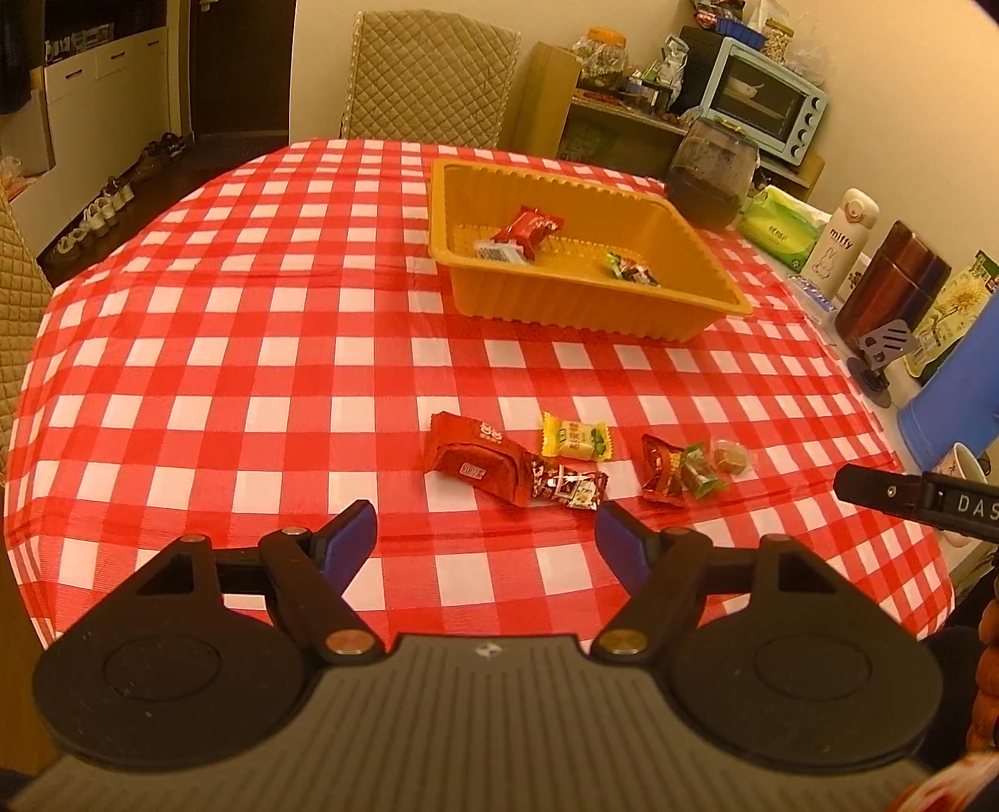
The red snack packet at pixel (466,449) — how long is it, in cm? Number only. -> 6.4
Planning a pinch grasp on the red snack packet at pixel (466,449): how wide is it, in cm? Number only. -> 3.5
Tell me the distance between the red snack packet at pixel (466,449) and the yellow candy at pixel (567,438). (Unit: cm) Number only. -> 7.2
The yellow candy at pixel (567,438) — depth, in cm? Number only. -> 28.7
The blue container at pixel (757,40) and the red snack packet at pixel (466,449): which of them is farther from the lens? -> blue container
